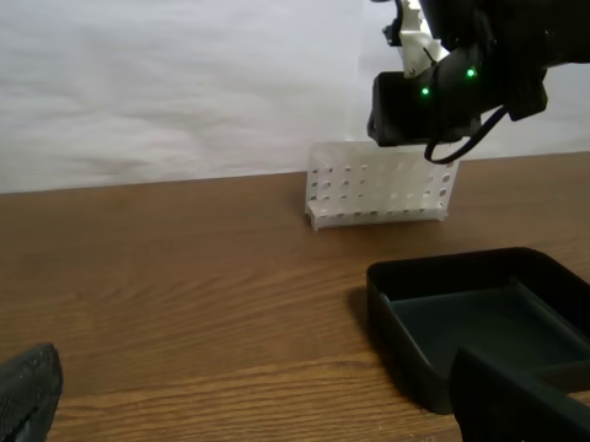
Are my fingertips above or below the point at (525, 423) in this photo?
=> above
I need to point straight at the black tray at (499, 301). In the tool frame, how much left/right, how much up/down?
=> right by 22.9 centimeters and down by 16.1 centimeters
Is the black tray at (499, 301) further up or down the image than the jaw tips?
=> up
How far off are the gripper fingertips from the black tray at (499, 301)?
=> 36.9 centimeters
